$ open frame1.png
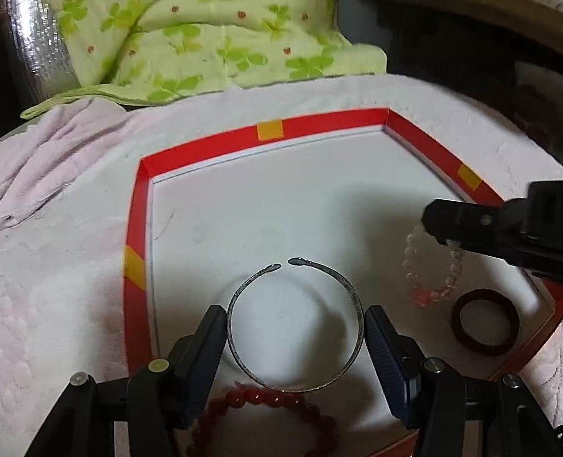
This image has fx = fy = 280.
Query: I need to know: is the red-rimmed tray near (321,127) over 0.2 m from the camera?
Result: Yep.
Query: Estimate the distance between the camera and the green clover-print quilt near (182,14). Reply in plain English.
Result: Seen from the camera, the green clover-print quilt near (182,14) lies at a depth of 0.483 m.
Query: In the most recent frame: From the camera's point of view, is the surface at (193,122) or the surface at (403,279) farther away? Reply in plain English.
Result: Between the surface at (403,279) and the surface at (193,122), the more distant from the lens is the surface at (193,122).
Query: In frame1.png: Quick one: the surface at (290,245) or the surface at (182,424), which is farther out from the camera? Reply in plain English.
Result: Of the pair the surface at (182,424) and the surface at (290,245), the one farther out is the surface at (290,245).
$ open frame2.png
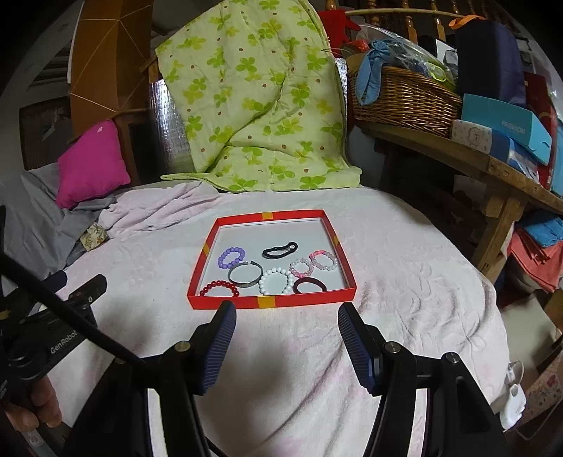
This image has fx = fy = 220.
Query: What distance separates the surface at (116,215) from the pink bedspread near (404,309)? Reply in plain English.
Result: In the real scene, the surface at (116,215) and the pink bedspread near (404,309) are separated by 0.878 m, point to point.
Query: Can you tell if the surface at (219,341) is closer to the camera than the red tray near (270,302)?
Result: Yep.
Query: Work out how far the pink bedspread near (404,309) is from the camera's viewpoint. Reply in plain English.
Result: Judging by eye, the pink bedspread near (404,309) is 0.304 m from the camera.
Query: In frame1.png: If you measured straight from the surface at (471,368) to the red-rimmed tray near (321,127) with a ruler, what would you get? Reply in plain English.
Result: The real-world distance between the surface at (471,368) and the red-rimmed tray near (321,127) is approximately 0.248 m.
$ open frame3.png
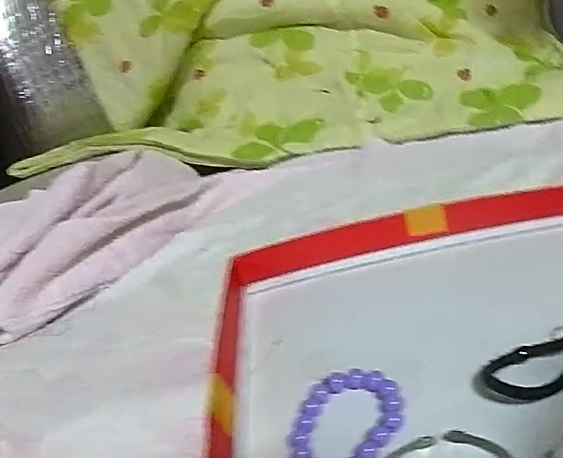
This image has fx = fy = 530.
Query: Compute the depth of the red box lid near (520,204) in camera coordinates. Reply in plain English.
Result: The z-distance from the camera to the red box lid near (520,204) is 0.324 m.
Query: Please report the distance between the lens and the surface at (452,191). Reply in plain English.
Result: The camera depth at the surface at (452,191) is 0.416 m.
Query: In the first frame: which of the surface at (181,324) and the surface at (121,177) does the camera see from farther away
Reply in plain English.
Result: Of the surface at (181,324) and the surface at (121,177), the more distant from the viewpoint is the surface at (121,177).
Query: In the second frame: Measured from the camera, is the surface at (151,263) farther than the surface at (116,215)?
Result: Nope.
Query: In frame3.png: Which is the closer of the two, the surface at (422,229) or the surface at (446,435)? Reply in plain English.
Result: Between the surface at (422,229) and the surface at (446,435), the one that comes first in depth is the surface at (446,435).
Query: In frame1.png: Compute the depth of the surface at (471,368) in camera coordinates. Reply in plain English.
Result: Along the camera's viewing axis, the surface at (471,368) is 0.116 m out.
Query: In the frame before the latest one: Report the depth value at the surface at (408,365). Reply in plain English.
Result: The range from the camera to the surface at (408,365) is 0.062 m.
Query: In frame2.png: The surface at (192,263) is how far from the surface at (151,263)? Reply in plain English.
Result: The vector from the surface at (151,263) to the surface at (192,263) has a length of 0.114 m.
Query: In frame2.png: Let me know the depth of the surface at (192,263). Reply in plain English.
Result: The surface at (192,263) is at a depth of 0.425 m.
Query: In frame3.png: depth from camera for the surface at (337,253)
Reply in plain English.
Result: Relative to the camera, the surface at (337,253) sits at a depth of 0.338 m.
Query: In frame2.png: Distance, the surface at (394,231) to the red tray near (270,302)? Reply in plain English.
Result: The distance from the surface at (394,231) to the red tray near (270,302) is 0.365 m.
